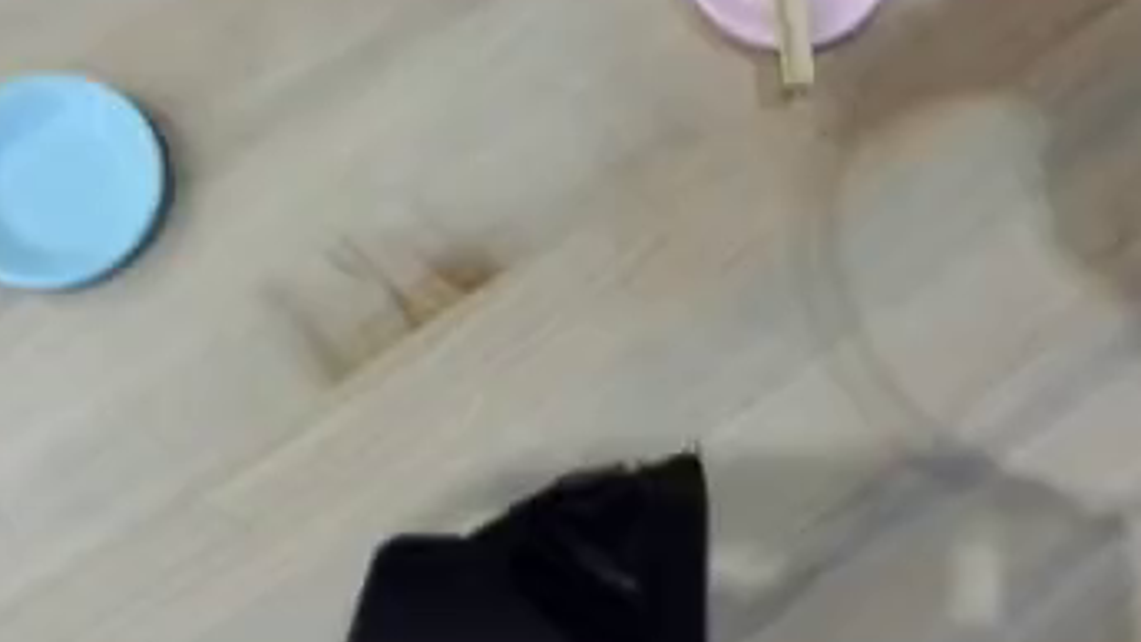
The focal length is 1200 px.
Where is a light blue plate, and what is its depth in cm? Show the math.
Location: (54, 170)
Edge pixels: (52, 77), (52, 289)
Span in the image = 289 - 77 = 212 px
Actual span ≈ 7.8 cm
Distance = focal length · actual span / span in the image = 1200 · 7.8 / 212 = 44.2 cm
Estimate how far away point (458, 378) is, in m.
0.433
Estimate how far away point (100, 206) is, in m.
0.431
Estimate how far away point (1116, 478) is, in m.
0.435
